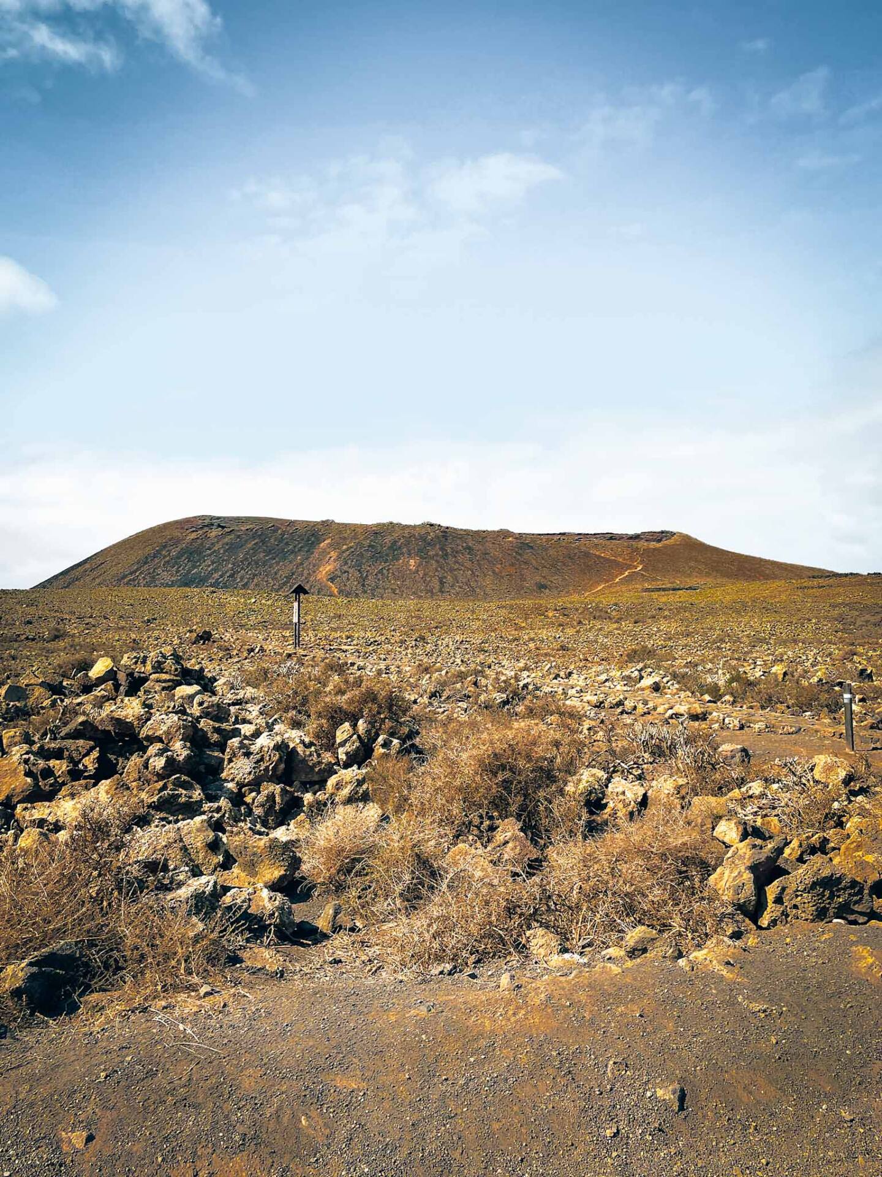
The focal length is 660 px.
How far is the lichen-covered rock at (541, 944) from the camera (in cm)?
409.0
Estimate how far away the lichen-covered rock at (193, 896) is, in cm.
412.9
